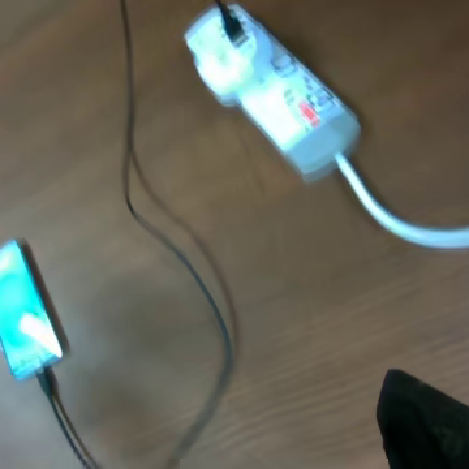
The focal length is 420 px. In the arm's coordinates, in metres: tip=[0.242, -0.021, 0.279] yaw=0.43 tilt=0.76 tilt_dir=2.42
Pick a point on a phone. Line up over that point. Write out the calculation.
Phone: pixel (21, 310)
Spot straight below the gripper: (298, 356)
Gap right in the picture ≈ -0.297 m
Gap up in the picture ≈ 0.043 m
Picture right, in the arm's axes = (cos(yaw), sin(yaw)) = (cos(0.43), sin(0.43)) = (0.909, 0.417)
Picture up, in the arm's axes = (-sin(yaw), cos(yaw)) = (-0.417, 0.909)
Move = gap right · picture right + gap up · picture up = -0.297 · (0.909, 0.417) + 0.043 · (-0.417, 0.909) = (-0.288, -0.085) m
Goal = tip + move = (0.242, -0.021) + (-0.288, -0.085) = (-0.046, -0.106) m
Distance to move = √((-0.288)² + (-0.085)²) = 0.300 m
Lined up already (within 0.02 m)? 0.300 ≥ 0.02, so no
